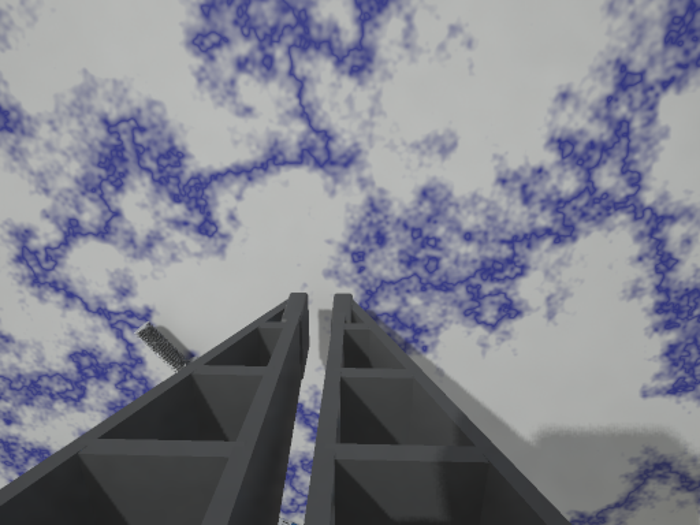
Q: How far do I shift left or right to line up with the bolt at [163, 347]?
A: 2.1 inches to the left
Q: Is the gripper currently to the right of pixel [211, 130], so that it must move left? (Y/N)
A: Y
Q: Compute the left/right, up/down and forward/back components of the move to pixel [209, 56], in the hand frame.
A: 1.1 inches to the left, then 2.9 inches up, then 0.4 inches forward
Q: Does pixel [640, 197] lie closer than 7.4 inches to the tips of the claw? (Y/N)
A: Y
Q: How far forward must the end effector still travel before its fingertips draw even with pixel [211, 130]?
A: 0.4 inches
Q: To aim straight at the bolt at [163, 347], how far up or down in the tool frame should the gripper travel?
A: 0.5 inches down
